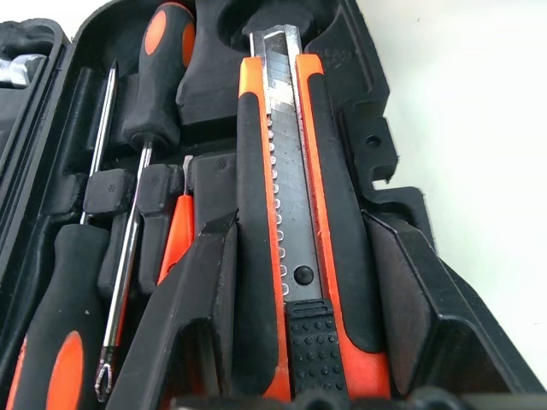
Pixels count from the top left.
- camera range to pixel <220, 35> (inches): 6.3
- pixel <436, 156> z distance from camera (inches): 5.2
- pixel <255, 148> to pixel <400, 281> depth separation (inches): 1.2
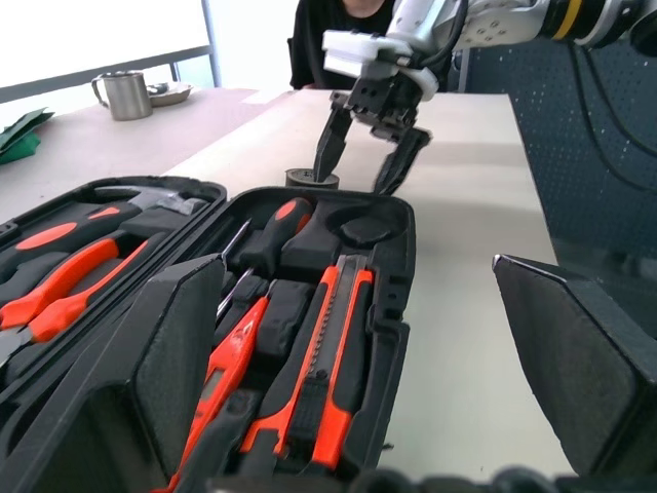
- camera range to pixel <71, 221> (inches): 11.9
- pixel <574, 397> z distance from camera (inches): 2.8
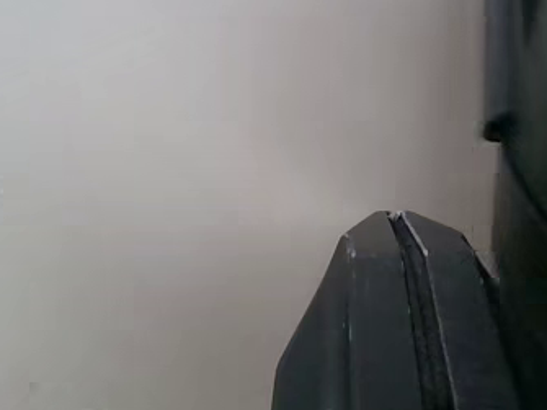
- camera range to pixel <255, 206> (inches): 4.4
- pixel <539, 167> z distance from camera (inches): 2.7
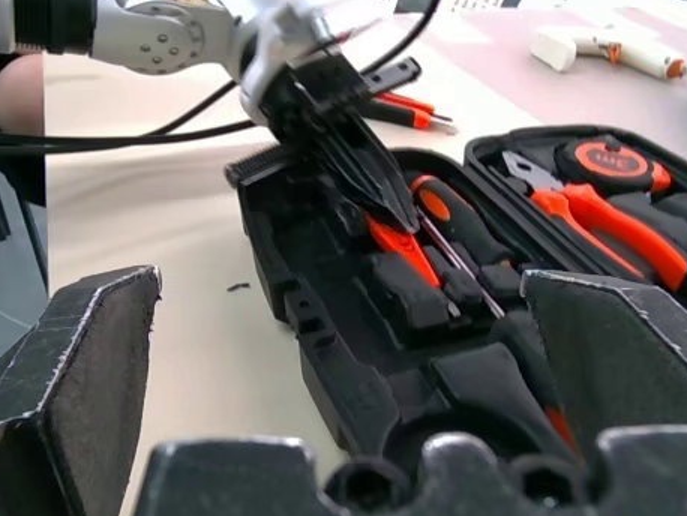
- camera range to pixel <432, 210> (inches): 13.2
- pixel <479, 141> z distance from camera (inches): 16.0
